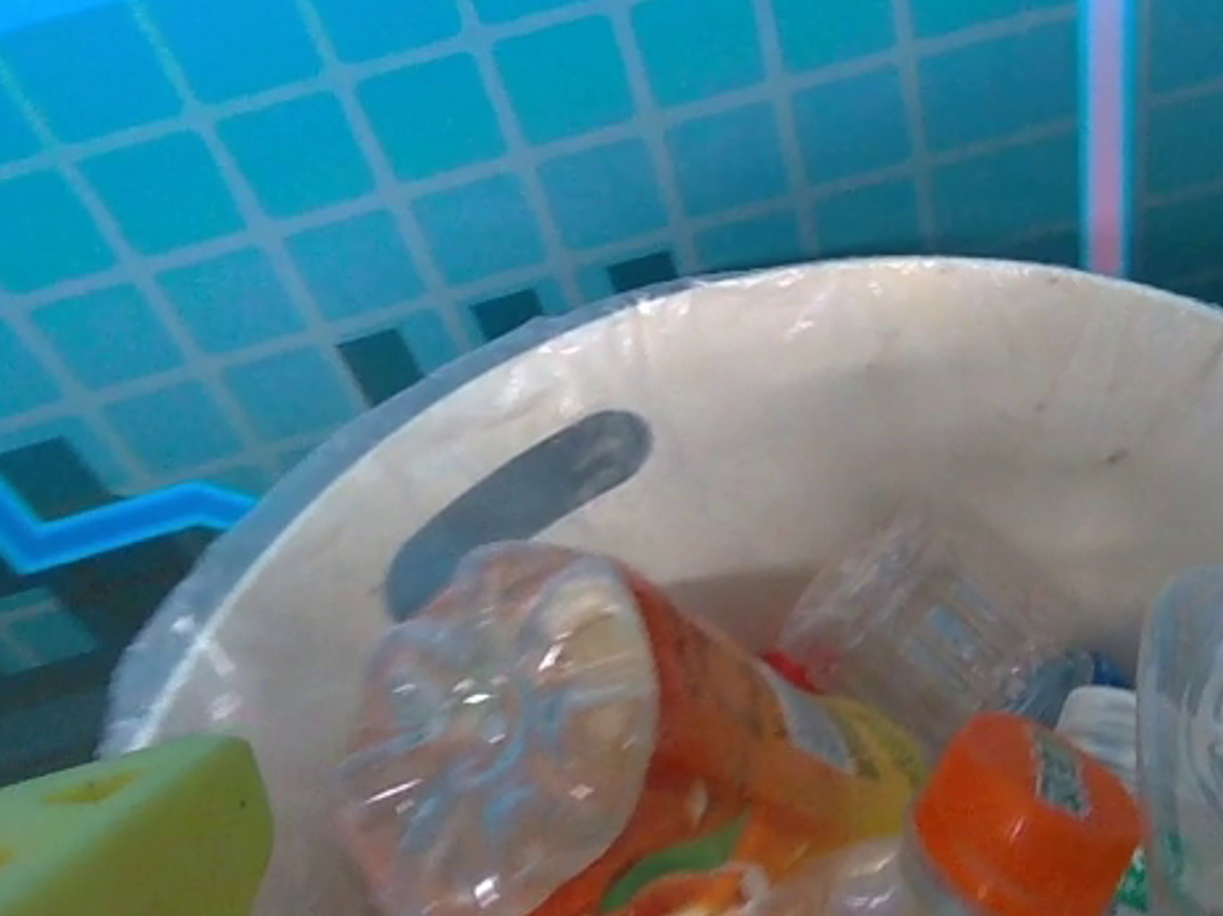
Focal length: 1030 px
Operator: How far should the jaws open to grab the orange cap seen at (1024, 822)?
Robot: Approximately 3.2 centimeters.
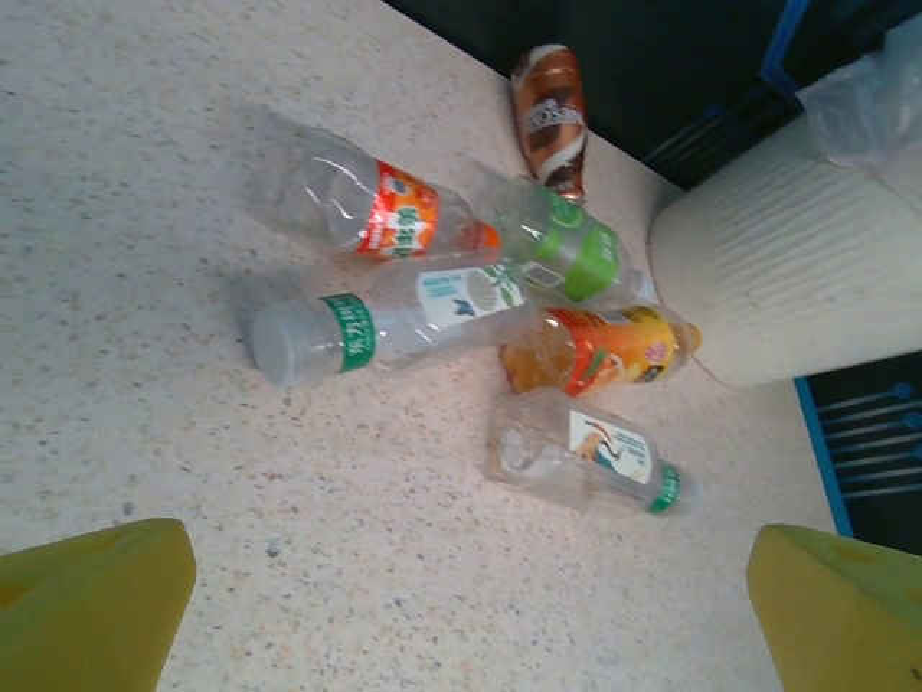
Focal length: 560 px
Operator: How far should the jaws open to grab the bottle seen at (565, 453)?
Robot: Approximately 6.3 centimeters.
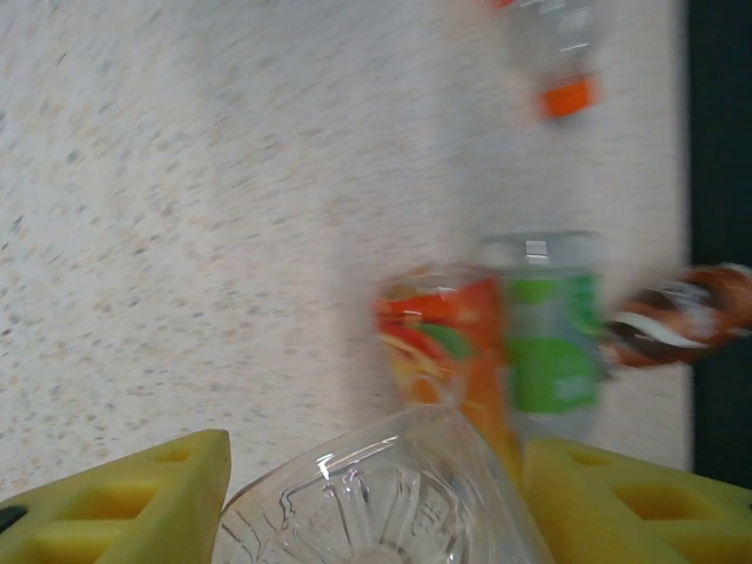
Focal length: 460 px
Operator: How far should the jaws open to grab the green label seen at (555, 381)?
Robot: Approximately 4.7 centimeters.
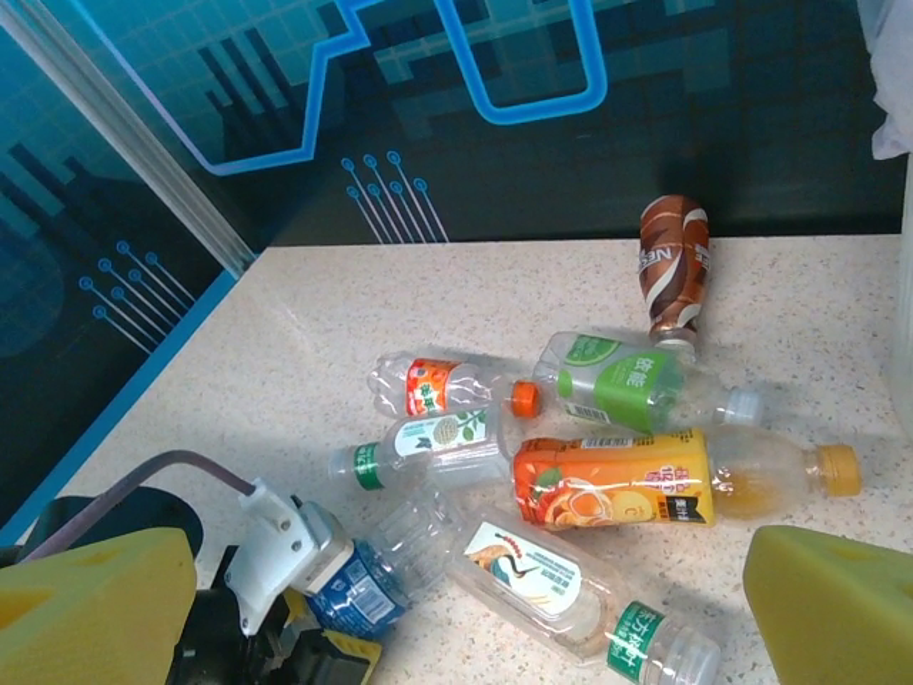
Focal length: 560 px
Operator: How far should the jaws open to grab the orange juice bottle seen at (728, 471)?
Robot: Approximately 5.4 centimeters.
